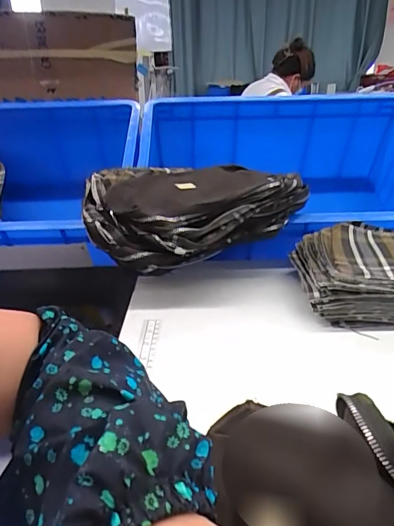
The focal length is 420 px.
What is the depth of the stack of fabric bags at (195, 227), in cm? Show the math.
Opposite edges: (81, 207), (305, 204)
Actual span ≈ 32.9 cm
Apparent span = √((305 - 81)² + (207 - 204)²) = 224 px
Depth = focal length × actual span / apparent span = 420 × 32.9 / 224 = 61.7 cm
